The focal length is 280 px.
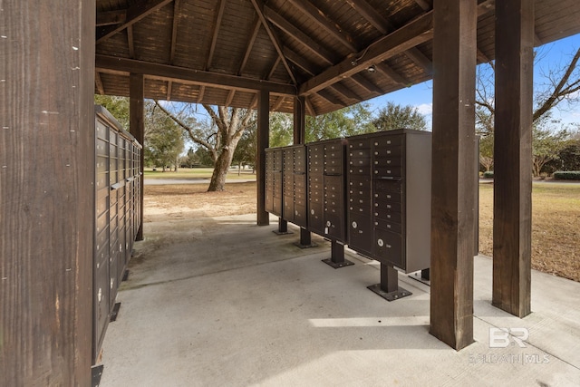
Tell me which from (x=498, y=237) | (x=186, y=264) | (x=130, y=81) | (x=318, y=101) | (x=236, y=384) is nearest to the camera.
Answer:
(x=236, y=384)

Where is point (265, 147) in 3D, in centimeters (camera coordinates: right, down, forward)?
(-48, -93, 554)

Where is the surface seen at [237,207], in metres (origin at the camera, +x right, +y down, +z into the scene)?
(-1.56, 0.41, 8.26)

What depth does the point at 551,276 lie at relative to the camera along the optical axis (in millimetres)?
2779

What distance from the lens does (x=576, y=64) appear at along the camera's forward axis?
14.8 ft

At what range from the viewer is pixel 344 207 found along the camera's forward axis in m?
2.96

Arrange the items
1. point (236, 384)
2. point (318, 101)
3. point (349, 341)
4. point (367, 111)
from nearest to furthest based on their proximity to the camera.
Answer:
1. point (236, 384)
2. point (349, 341)
3. point (318, 101)
4. point (367, 111)

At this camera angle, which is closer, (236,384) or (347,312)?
(236,384)

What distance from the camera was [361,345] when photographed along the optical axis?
5.82ft

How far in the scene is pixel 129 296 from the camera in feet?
8.07

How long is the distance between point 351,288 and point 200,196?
9.37m

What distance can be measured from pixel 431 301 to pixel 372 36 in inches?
144

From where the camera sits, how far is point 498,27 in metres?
2.07

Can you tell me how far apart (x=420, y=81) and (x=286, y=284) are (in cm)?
380

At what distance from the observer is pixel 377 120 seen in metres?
24.2

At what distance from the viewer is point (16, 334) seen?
62cm

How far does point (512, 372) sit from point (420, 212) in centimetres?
115

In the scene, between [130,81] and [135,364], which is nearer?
[135,364]

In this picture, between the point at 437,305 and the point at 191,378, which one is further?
the point at 437,305

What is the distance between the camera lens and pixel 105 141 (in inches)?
58.1

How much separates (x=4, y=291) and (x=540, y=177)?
704 inches

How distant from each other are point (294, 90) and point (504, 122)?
4216 millimetres

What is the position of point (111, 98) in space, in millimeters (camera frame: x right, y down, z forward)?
(-7927, -4236, 12289)
